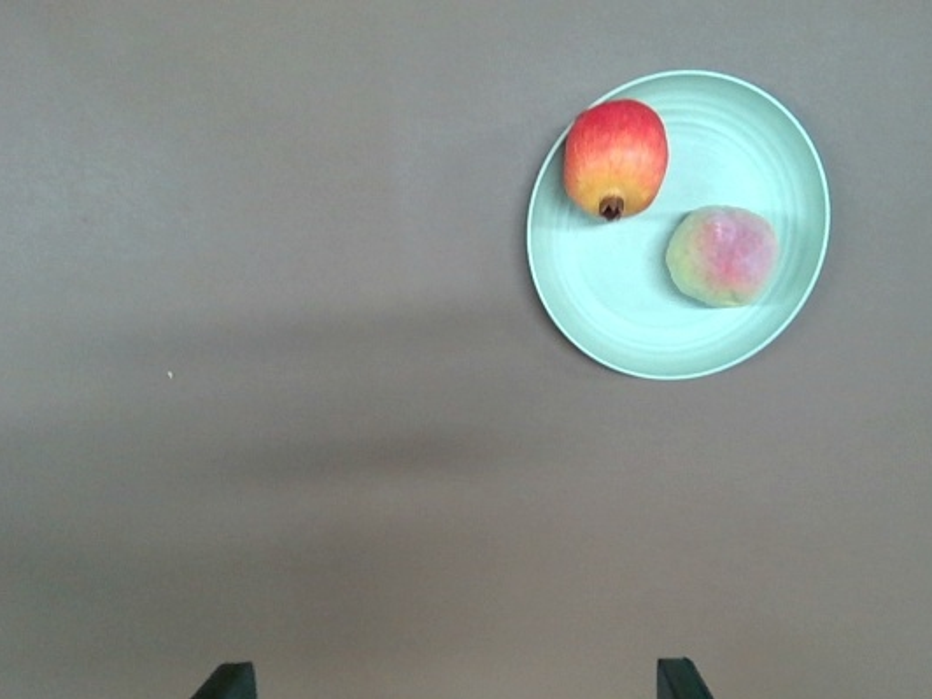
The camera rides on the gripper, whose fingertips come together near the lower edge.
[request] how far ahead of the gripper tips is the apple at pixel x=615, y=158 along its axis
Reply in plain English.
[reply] Only counting the approach direction, the apple at pixel x=615, y=158 is forward of the fingertip plane by 0.313 metres.
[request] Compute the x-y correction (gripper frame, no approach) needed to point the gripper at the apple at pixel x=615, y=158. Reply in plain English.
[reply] Aligning the claw with the apple at pixel x=615, y=158 in the gripper's own frame takes 0.090 metres right and 0.202 metres up.
